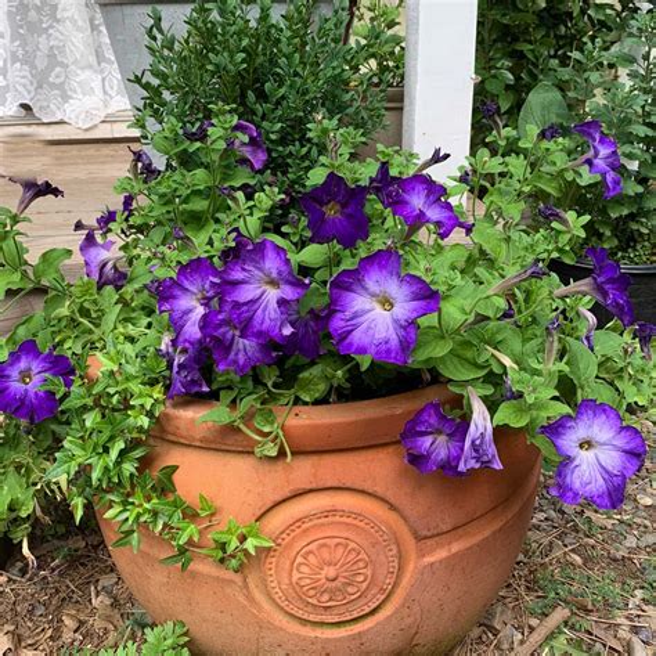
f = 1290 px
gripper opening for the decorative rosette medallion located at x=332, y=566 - 10.8 centimetres
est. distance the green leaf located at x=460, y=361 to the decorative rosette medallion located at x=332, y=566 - 19.4 centimetres
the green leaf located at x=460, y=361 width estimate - 3.3 centimetres
